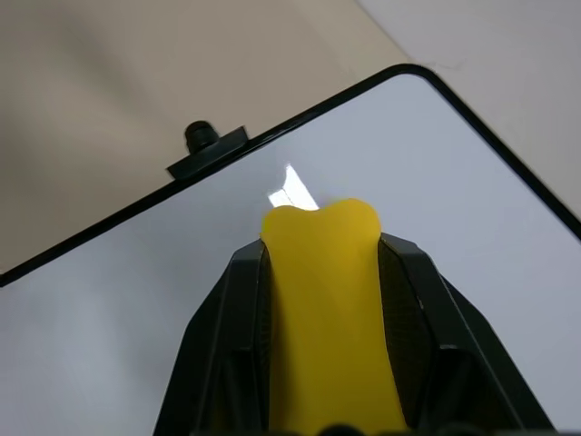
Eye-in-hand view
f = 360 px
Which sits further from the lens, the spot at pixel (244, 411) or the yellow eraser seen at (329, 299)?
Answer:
the yellow eraser seen at (329, 299)
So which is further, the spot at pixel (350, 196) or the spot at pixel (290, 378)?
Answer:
the spot at pixel (350, 196)
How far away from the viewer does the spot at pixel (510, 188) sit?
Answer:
4.5 inches
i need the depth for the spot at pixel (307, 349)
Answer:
3.3 inches
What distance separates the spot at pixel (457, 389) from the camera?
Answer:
2.5 inches
